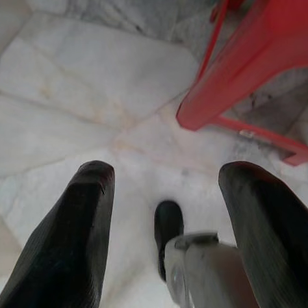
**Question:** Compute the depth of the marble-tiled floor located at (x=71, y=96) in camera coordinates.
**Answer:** About 68.0 centimeters

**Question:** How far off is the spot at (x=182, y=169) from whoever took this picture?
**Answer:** About 66.6 centimeters

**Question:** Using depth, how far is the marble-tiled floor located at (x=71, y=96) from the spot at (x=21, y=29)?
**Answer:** About 23.0 centimeters

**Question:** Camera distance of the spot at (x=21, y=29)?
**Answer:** About 69.6 centimeters

